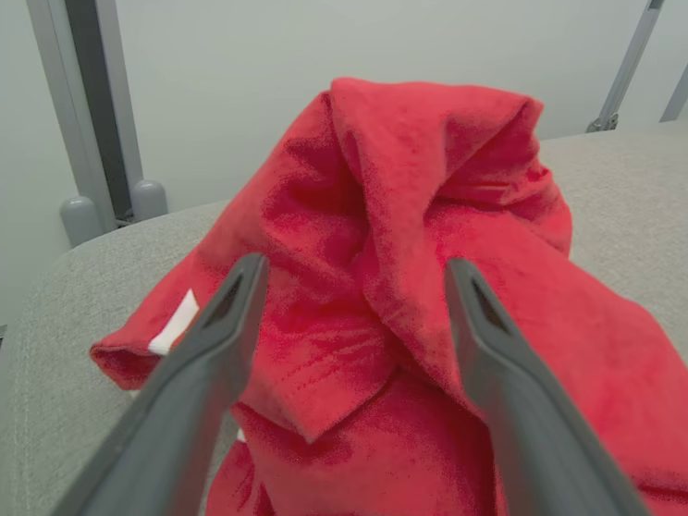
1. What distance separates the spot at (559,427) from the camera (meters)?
0.066 m
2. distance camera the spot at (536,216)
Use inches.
6.7 in
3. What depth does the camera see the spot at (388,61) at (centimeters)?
67.4 cm
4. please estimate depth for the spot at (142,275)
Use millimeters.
292 mm
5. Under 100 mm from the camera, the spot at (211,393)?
yes
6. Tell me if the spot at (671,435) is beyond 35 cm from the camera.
no
